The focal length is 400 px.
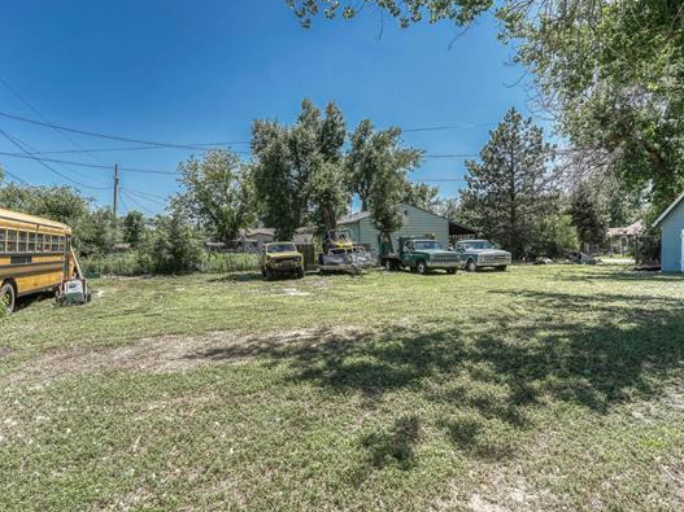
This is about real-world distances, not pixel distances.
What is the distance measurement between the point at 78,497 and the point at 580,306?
9.43 meters

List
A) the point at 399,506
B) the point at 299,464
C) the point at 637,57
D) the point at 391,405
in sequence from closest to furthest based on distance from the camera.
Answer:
the point at 399,506
the point at 299,464
the point at 391,405
the point at 637,57

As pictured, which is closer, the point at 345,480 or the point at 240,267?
the point at 345,480

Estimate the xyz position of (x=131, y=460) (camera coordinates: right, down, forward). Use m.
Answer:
(-1.49, 1.44, 2.91)

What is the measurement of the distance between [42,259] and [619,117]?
21.9 meters

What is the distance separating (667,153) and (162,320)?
21.5 meters

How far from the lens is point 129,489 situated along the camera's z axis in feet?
8.48

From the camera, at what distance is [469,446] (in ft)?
9.93

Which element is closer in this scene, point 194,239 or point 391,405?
point 391,405

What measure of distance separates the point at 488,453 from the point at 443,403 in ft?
2.81

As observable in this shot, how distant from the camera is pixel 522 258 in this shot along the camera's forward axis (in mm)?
32059

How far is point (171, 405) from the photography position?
3.88 metres

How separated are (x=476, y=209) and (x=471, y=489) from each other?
3347cm

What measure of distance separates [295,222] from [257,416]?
18.2 metres

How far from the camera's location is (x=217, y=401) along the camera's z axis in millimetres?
3943

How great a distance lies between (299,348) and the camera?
5821 millimetres

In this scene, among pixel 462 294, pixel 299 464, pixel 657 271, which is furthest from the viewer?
pixel 657 271

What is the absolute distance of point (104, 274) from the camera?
2272 cm

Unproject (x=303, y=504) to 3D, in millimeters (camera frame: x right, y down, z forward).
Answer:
(-228, 1447, 2407)

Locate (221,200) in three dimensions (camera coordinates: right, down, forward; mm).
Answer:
(-11231, -5270, 36921)

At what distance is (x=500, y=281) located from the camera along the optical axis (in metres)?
15.0

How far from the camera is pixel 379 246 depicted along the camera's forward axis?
27.8 meters

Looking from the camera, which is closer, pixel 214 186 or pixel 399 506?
pixel 399 506
